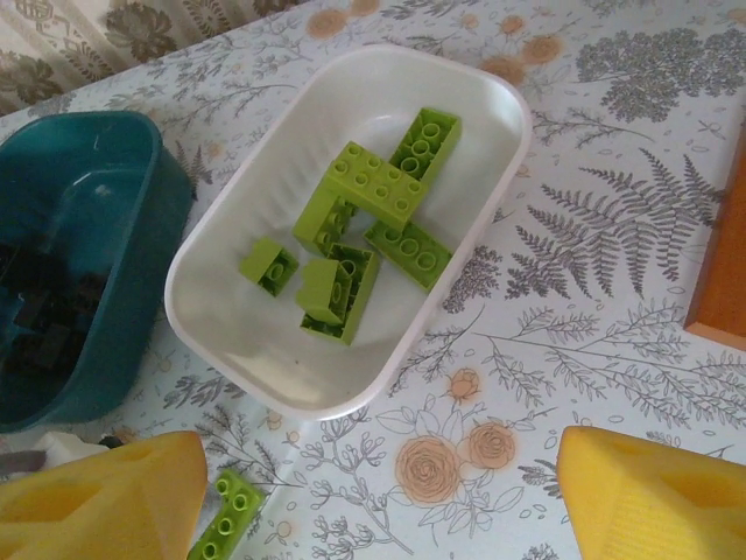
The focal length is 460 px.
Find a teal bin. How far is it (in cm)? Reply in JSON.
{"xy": [97, 197], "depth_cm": 41.5}
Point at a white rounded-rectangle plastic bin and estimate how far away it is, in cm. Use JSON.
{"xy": [366, 96], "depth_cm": 35.2}
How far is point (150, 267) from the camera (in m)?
0.337
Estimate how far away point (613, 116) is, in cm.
33.3
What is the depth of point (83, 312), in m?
0.346
